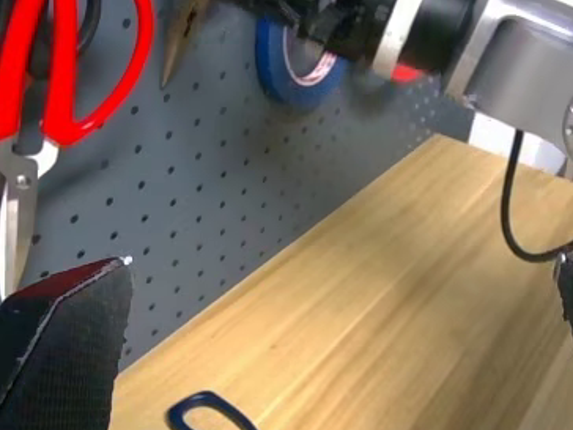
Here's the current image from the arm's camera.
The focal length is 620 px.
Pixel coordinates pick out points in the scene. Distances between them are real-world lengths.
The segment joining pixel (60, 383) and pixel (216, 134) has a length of 35 centimeters.
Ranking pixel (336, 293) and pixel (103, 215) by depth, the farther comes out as pixel (336, 293).
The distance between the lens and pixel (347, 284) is 50 centimeters.
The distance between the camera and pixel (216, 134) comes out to 41 centimeters.
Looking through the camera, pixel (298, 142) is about 50 centimeters away.
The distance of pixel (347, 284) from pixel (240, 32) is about 22 centimeters.
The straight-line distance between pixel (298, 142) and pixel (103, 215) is 19 centimeters.
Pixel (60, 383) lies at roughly 7 centimeters from the camera.
